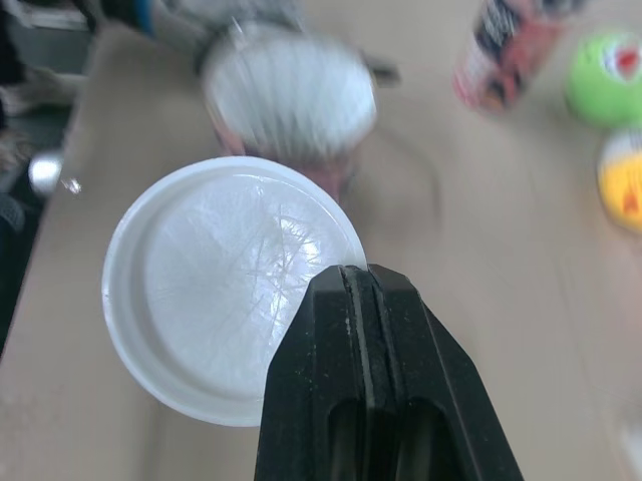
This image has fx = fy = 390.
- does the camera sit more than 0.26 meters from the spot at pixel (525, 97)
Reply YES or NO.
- YES.
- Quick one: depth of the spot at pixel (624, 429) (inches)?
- 10.0 inches.
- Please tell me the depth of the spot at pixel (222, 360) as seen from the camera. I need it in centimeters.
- 11.0 centimeters.
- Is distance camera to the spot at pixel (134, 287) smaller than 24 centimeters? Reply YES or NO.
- YES.
